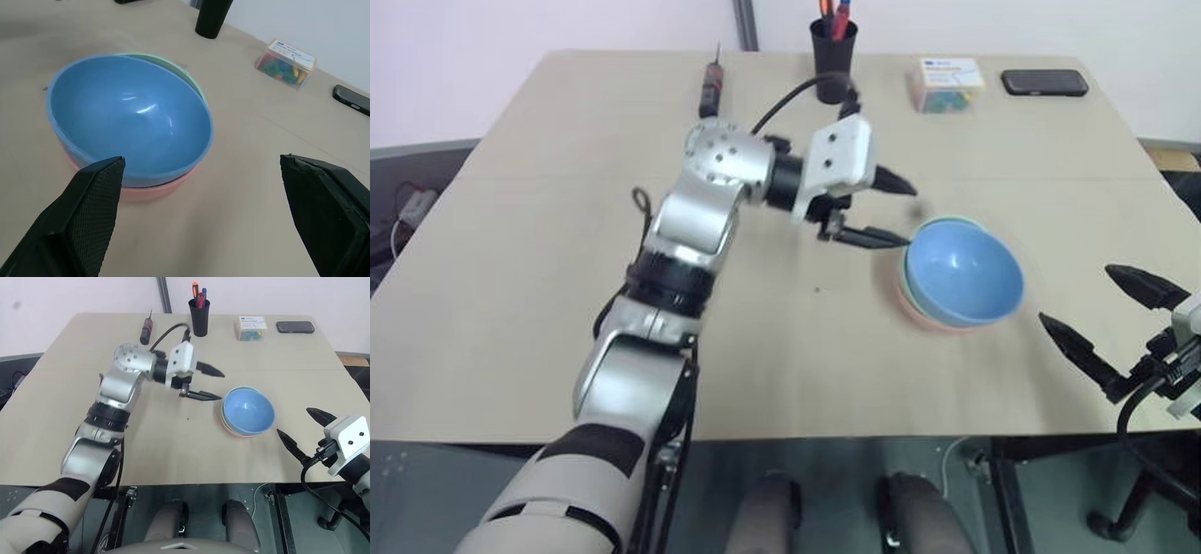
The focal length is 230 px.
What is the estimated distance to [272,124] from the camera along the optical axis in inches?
15.21

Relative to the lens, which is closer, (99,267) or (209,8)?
(99,267)

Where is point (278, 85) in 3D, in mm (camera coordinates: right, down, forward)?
(213, -117, 503)

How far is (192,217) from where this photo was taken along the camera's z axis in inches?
9.03

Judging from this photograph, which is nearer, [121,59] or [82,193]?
[82,193]

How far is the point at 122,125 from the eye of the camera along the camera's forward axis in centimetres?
25.8

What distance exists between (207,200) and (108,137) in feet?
0.409

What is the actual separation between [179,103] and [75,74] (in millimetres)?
111

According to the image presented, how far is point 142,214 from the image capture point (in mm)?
216

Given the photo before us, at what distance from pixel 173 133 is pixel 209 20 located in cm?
40.1

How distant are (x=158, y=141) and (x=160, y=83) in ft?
0.218

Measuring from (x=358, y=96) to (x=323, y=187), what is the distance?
624 millimetres

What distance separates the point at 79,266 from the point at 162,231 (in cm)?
15.9

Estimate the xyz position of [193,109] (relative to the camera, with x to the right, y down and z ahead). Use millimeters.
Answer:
(13, -32, 252)

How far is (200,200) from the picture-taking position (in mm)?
244

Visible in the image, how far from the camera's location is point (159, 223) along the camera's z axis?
216 mm

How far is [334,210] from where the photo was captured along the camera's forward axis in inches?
2.53

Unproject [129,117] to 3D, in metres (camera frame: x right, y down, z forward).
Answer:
(-0.061, -0.024, 0.265)

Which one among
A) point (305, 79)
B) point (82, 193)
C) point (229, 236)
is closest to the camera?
point (82, 193)

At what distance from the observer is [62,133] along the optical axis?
0.525ft

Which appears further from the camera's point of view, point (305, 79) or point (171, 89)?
point (305, 79)

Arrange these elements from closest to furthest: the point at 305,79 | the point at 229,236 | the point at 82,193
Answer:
the point at 82,193 → the point at 229,236 → the point at 305,79

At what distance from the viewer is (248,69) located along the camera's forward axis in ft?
1.689
